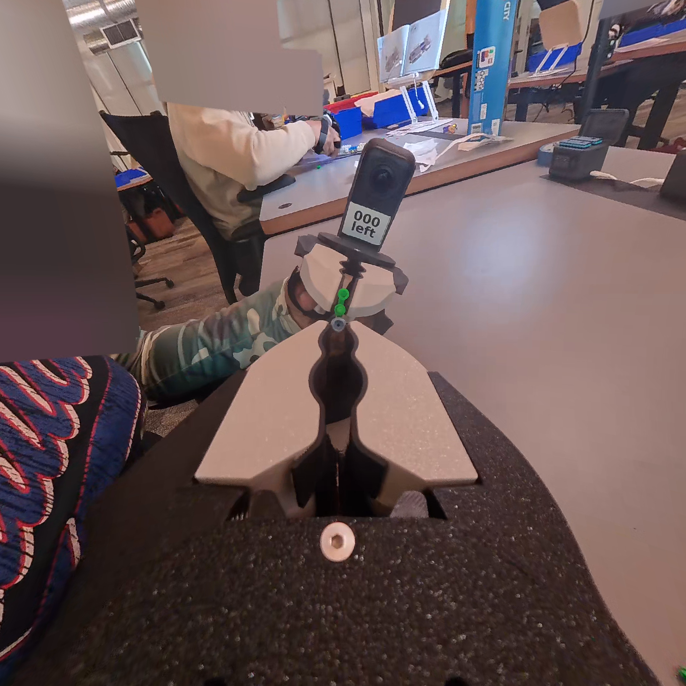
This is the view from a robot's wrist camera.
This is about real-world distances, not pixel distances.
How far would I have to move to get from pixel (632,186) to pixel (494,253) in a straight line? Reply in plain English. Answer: The distance is about 0.28 m.
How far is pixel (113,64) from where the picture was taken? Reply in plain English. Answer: Looks like 4.47 m.
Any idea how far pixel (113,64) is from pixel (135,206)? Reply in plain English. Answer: Straight line: 2.87 m.
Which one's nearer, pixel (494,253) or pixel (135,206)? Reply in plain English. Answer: Pixel (494,253), by the look of it.
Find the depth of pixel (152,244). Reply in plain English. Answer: 3.83 m, roughly.
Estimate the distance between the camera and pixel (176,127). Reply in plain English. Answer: Maybe 0.78 m.
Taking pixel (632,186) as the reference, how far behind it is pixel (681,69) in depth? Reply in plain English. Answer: 0.86 m, approximately.
